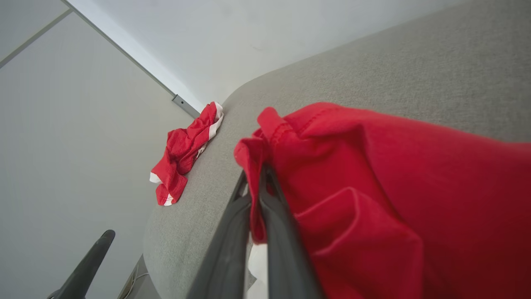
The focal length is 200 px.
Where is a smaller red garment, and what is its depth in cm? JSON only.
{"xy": [188, 139], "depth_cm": 42.1}
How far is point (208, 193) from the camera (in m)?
0.314
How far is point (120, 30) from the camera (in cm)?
85.2
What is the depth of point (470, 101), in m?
0.146
